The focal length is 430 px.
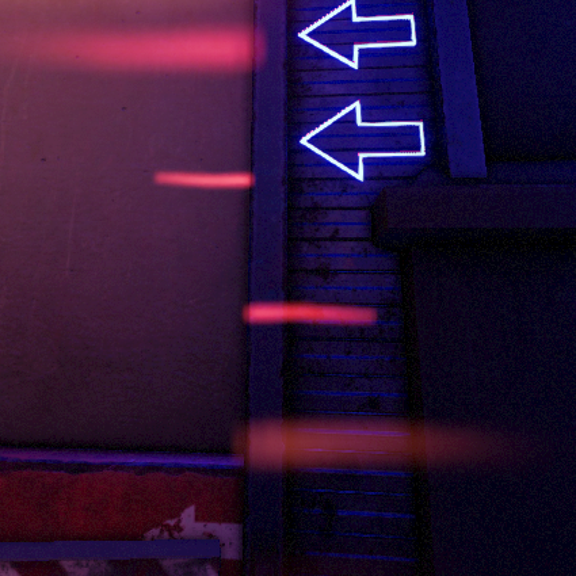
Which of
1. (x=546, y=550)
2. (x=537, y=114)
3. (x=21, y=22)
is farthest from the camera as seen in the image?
(x=21, y=22)

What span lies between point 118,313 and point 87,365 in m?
0.69

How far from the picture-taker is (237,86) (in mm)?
5650

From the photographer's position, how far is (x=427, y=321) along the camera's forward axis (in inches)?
171

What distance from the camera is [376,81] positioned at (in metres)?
5.06

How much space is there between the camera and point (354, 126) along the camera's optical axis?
4.99 m

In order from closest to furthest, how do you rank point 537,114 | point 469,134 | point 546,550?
1. point 546,550
2. point 469,134
3. point 537,114

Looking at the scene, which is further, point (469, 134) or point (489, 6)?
point (489, 6)

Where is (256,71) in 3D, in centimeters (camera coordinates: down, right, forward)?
(-258, -37, 485)

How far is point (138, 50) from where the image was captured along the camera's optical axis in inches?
222

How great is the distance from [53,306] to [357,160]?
4.07 m

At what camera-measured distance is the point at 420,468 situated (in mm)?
4281

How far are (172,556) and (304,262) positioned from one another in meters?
2.86

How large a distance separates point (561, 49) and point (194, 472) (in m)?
6.31

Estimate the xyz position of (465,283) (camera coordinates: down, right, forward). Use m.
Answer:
(-0.07, 1.69, 4.39)

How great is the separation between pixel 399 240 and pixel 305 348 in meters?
1.46

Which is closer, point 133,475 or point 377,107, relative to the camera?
point 133,475

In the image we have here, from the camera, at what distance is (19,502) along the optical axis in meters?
4.38

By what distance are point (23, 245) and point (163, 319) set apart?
2071 mm

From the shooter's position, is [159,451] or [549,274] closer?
[549,274]

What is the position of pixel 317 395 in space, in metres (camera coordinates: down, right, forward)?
(1.05, 0.28, 4.62)

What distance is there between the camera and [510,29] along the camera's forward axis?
17.1 ft

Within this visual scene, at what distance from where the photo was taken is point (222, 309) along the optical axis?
528 centimetres
